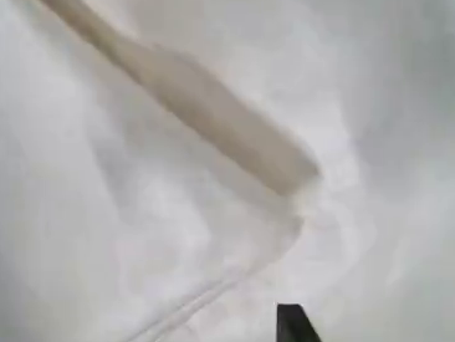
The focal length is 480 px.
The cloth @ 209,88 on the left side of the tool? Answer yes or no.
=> No
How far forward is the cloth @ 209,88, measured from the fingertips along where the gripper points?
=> About 5.5 centimeters, forward only.
